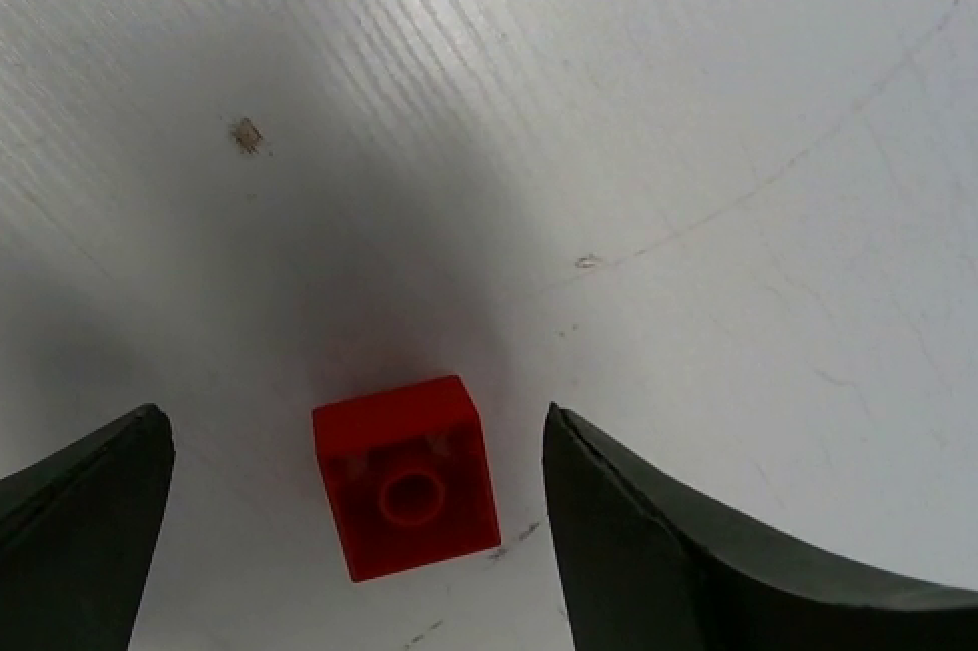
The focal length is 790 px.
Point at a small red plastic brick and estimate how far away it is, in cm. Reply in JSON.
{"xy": [399, 451], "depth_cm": 15.1}
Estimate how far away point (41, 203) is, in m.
0.144
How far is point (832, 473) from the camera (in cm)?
19.6
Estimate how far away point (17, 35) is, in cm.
13.3
